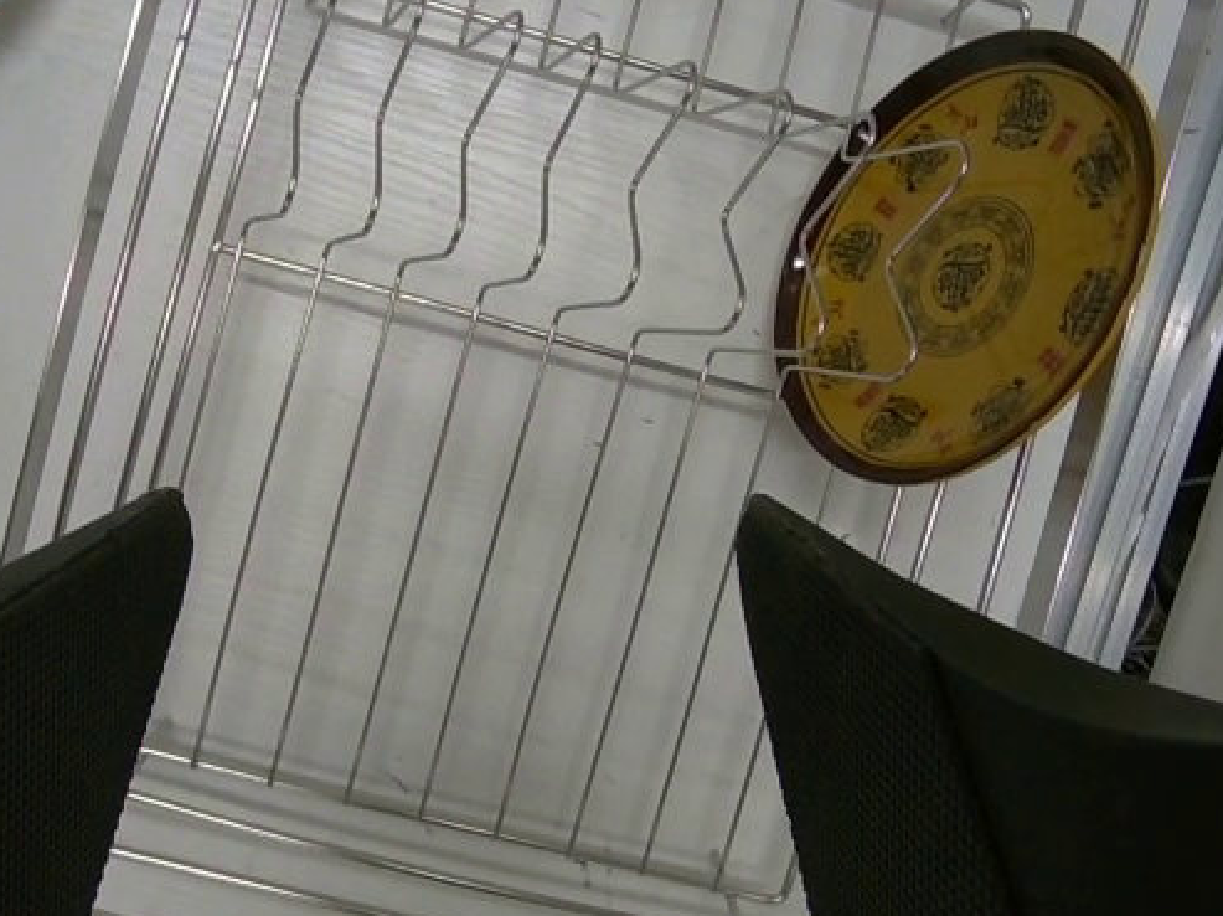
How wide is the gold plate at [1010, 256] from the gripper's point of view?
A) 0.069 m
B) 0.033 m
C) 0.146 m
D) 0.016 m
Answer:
C
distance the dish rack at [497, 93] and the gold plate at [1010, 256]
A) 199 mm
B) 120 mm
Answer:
A
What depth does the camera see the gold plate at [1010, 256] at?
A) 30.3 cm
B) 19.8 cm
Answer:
A
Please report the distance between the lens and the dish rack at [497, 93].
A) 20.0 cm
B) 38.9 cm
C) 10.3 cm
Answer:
B
